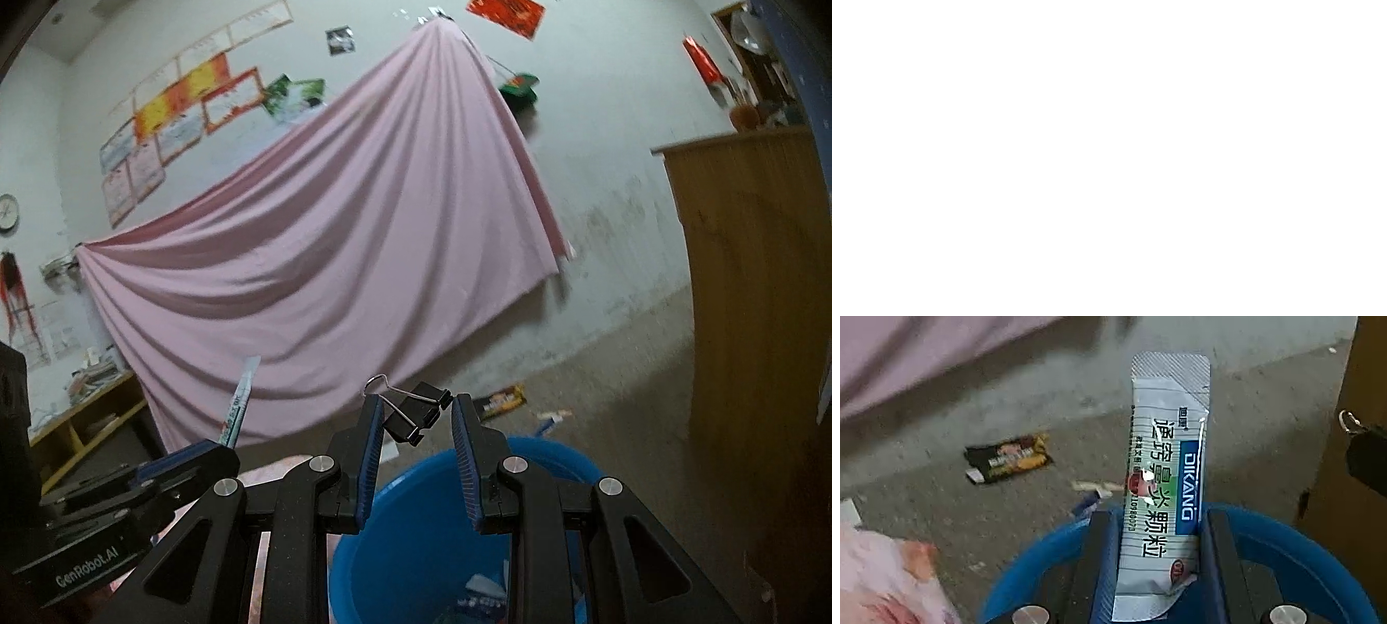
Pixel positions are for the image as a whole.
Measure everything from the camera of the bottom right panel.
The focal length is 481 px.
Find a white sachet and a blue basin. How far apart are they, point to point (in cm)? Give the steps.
White sachet: at (1163, 487), depth: about 12.4 cm
Blue basin: at (1339, 604), depth: about 30.7 cm
Difference across the image: about 18.0 cm
Depth difference = 30.7 - 12.4 = 18.3 cm
Total distance = sqrt(difference across the image^2 + depth difference^2) = sqrt(18.0^2 + 18.3^2) = 25.7 cm
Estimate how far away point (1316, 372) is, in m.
1.800
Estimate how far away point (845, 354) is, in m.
0.804
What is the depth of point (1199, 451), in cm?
13.1
